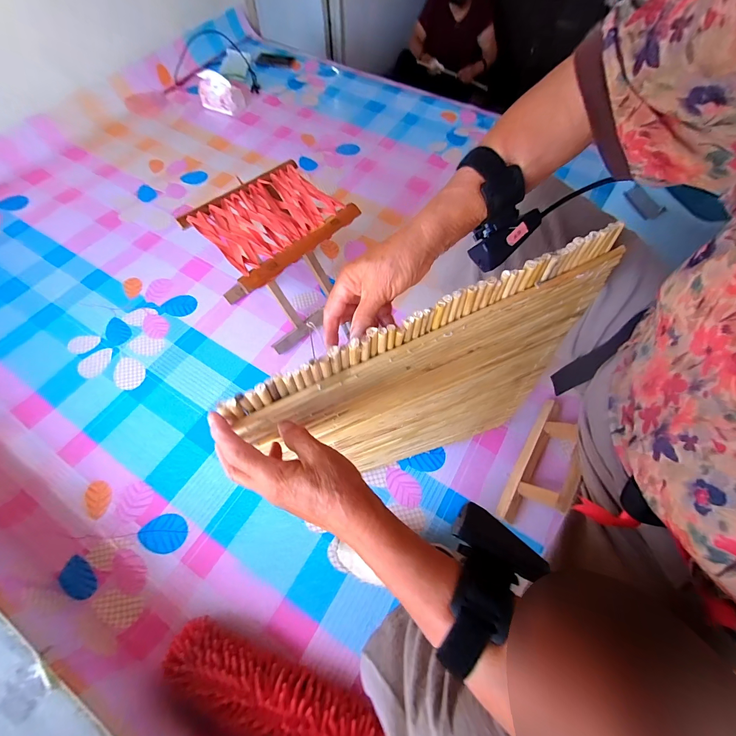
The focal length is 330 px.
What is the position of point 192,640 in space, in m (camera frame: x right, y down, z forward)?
(-0.270, 0.418, 0.503)

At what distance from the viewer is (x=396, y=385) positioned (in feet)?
1.213

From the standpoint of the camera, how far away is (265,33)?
190.0cm

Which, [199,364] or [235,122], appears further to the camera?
[235,122]

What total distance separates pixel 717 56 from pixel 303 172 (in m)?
1.069

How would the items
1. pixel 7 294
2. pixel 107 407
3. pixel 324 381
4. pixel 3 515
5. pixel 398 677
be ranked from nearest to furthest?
pixel 324 381
pixel 398 677
pixel 3 515
pixel 107 407
pixel 7 294

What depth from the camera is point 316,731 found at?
18.44 inches

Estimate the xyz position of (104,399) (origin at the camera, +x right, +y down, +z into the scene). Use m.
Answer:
(-0.581, 0.070, 0.723)

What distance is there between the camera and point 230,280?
0.871 metres

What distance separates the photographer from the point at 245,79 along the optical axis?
126.0cm

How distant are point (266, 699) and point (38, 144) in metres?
1.594

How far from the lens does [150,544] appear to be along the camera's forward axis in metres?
0.604

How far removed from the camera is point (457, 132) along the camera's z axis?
44.00 inches

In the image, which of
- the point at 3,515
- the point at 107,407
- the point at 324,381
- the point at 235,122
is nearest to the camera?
the point at 324,381

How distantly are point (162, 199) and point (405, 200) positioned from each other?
0.757 metres

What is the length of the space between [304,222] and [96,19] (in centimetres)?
129.9

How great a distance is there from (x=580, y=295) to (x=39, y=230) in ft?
4.399

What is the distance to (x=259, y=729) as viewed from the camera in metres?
0.452

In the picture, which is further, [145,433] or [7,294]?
[7,294]

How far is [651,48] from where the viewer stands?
21.7 cm

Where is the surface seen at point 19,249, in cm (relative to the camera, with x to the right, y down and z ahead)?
(-95.0, -32.3, 89.4)

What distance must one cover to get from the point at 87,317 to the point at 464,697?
1.030m

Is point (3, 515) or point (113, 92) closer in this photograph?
point (3, 515)
